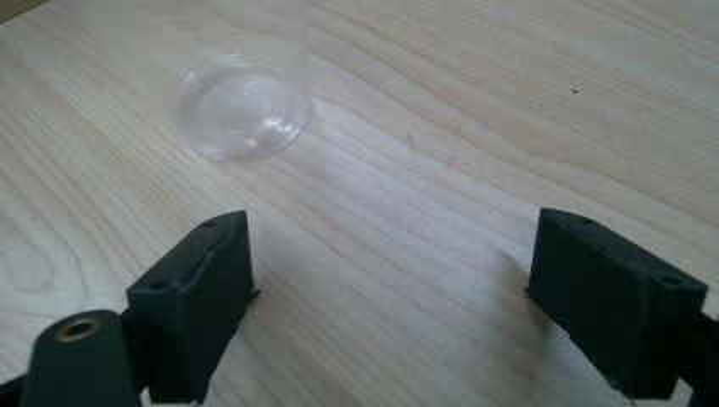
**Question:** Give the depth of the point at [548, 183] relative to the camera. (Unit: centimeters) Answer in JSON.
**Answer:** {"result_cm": 11.9}

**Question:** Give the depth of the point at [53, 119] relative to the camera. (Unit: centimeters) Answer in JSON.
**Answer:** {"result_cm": 13.3}

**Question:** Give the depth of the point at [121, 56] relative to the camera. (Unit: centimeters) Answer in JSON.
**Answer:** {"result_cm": 14.9}

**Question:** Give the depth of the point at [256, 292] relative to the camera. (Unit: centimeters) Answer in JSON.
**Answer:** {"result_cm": 10.1}

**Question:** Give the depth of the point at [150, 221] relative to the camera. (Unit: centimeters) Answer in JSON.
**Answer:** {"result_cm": 11.2}

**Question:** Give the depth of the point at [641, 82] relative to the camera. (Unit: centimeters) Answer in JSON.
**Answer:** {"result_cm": 14.1}

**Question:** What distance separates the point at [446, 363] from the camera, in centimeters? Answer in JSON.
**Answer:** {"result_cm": 9.3}

